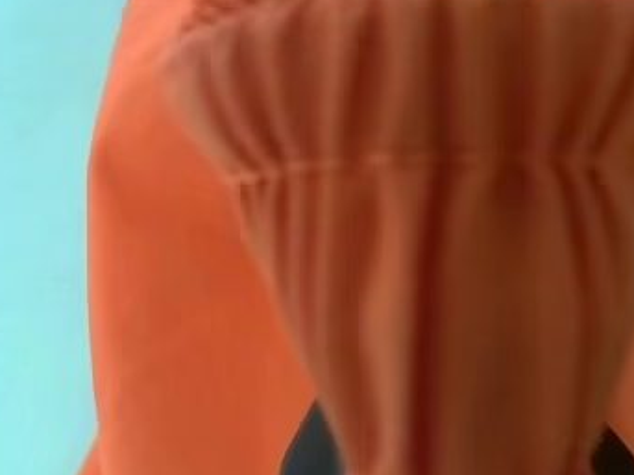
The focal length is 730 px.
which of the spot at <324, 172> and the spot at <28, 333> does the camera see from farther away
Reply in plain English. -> Farther: the spot at <28, 333>
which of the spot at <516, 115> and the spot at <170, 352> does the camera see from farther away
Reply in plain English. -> Farther: the spot at <170, 352>
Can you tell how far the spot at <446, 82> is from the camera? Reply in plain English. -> I'd estimate 6.2 centimeters.
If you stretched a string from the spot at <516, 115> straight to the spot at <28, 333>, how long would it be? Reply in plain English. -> ~19.1 centimeters
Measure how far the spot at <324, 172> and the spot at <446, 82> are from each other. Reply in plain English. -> I'd say 1.3 centimeters.
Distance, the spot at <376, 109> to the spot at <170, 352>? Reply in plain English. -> Just about 8.2 centimeters.
